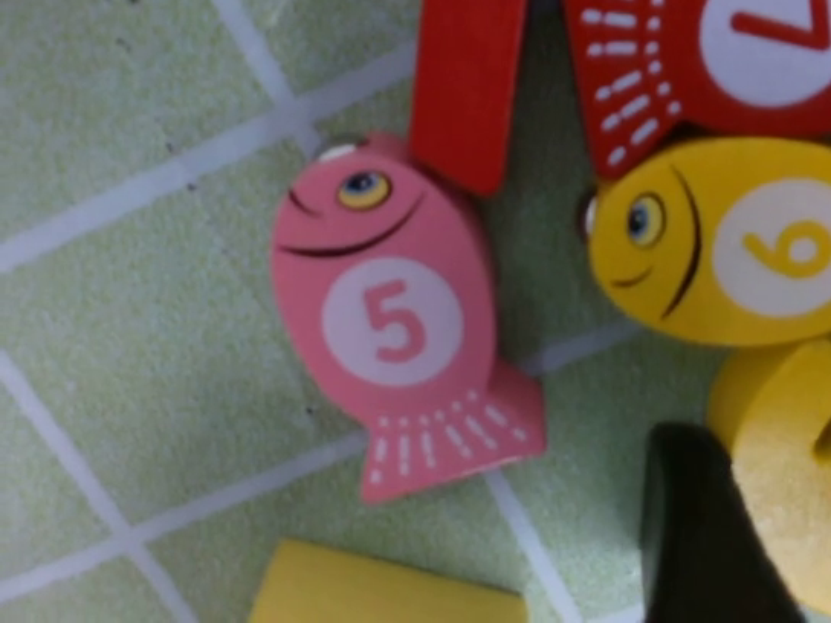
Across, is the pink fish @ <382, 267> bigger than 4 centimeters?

No

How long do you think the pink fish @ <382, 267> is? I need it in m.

0.038 meters

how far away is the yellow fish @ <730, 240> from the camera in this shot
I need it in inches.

3.6 inches

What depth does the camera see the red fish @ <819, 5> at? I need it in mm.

83 millimeters

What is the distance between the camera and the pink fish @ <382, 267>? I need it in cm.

9.1 centimeters

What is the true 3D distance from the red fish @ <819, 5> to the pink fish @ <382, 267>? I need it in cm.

4.7 centimeters

